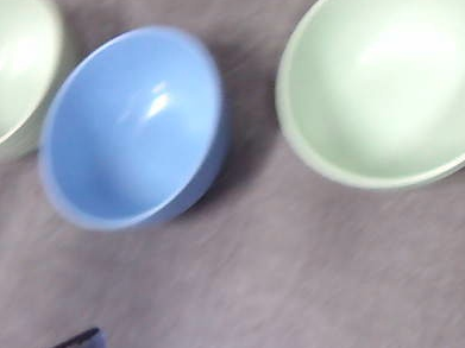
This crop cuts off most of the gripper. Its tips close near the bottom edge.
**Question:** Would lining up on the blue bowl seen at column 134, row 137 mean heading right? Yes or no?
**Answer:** No.

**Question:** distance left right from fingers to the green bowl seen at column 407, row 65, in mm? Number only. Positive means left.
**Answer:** -74

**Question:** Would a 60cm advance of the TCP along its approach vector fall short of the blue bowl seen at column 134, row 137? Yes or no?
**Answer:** No.

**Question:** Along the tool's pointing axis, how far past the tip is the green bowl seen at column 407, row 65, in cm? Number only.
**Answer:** 24.8

